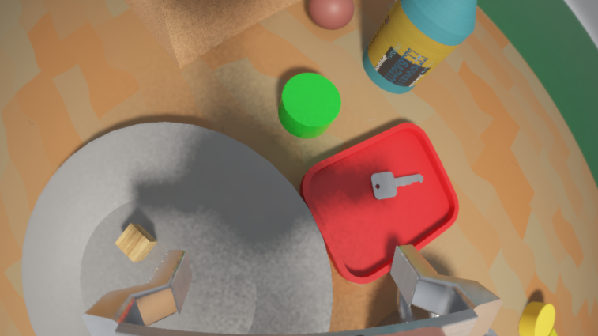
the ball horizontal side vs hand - right
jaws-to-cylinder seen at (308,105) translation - 1.6 cm right, 7.1 cm up, 9.0 cm forward
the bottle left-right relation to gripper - right
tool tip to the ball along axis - 13.2 cm
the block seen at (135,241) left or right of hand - left
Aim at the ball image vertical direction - up
